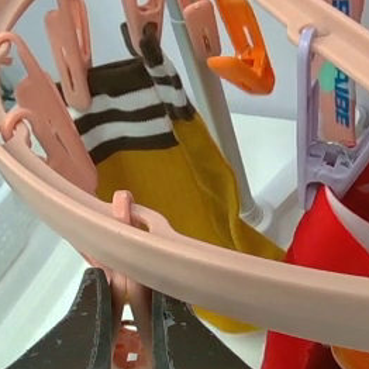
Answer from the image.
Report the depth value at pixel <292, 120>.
67.3 cm

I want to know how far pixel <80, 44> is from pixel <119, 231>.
13.8 cm

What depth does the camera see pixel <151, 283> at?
12.5 cm

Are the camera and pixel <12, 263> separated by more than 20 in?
Yes

